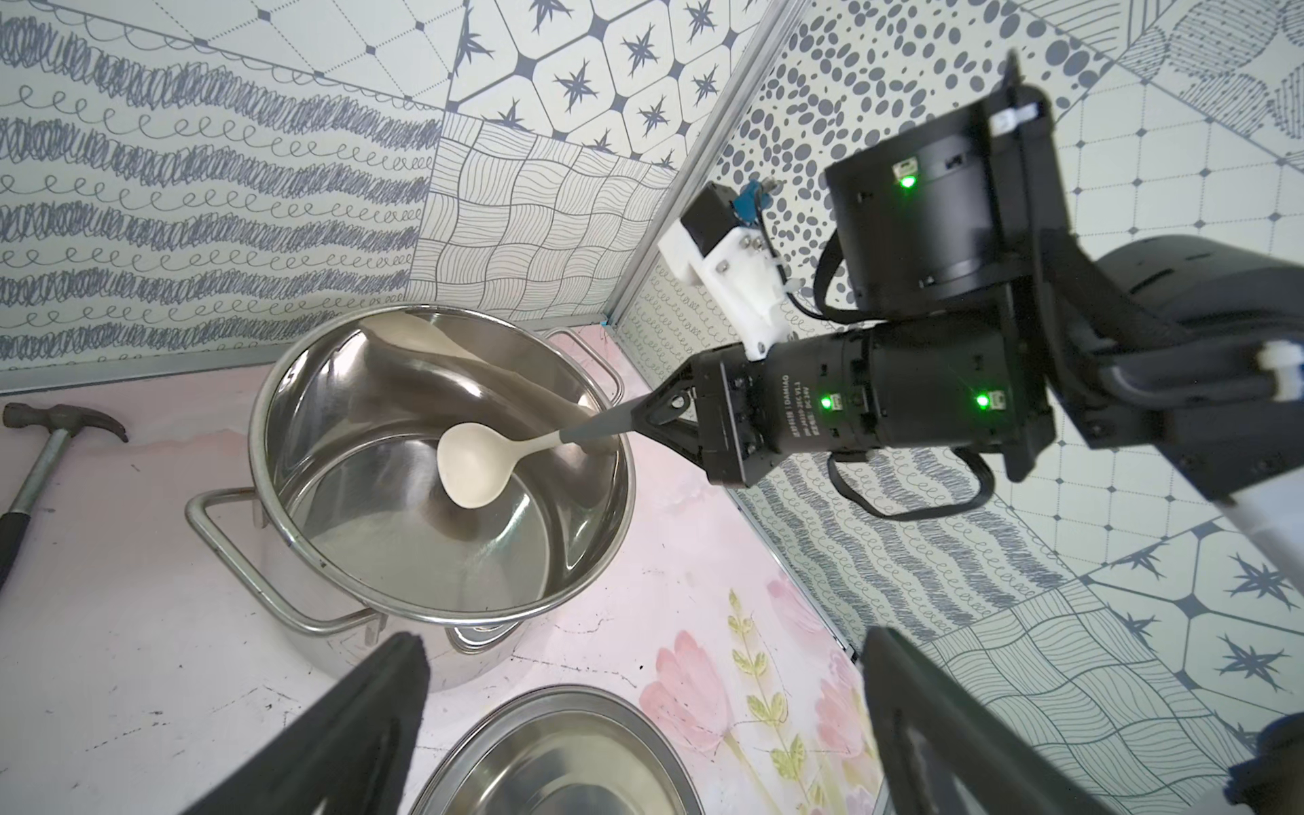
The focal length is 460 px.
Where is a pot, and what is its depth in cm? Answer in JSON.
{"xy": [377, 558], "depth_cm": 40.6}
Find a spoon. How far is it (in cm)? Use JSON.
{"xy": [477, 456], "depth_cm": 44.9}
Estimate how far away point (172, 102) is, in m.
0.321
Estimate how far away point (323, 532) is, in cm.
39.6
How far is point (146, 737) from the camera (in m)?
0.282
